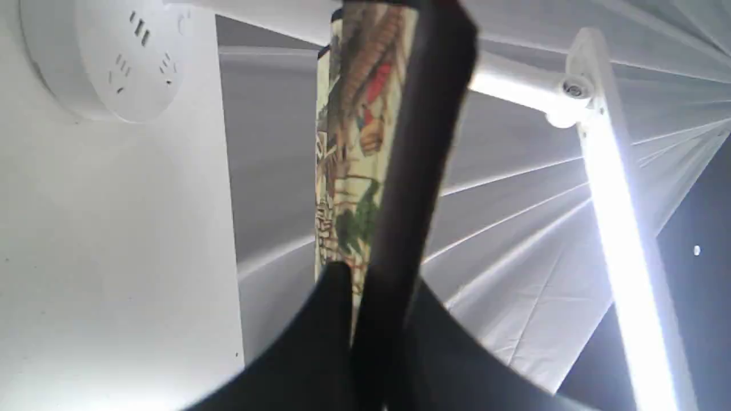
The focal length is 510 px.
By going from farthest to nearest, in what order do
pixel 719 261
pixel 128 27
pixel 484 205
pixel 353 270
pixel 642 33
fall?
1. pixel 719 261
2. pixel 484 205
3. pixel 642 33
4. pixel 128 27
5. pixel 353 270

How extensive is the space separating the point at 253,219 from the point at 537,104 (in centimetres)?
134.7

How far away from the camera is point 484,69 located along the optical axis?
0.301 m

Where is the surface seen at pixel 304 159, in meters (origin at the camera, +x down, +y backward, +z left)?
(-0.045, -1.447, 0.154)

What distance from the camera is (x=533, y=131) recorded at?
4.411 ft

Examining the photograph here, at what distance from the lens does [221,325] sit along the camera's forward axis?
0.678m

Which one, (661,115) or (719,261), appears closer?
(661,115)

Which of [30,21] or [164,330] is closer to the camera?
[30,21]

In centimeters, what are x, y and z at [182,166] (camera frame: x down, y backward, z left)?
(-0.8, -49.8, 17.1)

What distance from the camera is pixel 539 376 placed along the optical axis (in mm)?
1998

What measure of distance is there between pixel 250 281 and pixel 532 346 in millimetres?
1054

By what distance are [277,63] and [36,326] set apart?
1042 mm

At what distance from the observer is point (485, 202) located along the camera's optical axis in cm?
146.1

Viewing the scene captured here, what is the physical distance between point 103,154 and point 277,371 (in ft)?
1.127

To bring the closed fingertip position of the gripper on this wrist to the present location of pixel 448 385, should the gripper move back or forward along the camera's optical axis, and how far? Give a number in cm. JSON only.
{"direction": "back", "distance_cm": 5.5}

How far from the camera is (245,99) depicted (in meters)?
1.347

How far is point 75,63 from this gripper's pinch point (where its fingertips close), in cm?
24.6

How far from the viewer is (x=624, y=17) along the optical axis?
122.0 centimetres

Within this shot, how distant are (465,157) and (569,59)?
3.519 ft

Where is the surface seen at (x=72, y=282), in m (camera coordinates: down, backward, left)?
(0.072, -0.349, 0.193)

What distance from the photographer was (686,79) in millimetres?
1366

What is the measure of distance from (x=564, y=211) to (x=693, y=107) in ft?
1.445

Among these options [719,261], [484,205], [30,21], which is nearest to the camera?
[30,21]

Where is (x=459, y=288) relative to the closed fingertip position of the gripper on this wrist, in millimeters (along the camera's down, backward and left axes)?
(358, -1643, -340)

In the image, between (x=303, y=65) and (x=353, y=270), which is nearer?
(x=353, y=270)

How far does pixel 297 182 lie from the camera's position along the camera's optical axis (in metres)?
1.495

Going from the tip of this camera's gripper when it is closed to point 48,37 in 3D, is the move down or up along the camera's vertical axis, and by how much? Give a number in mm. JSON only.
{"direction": "up", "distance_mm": 104}
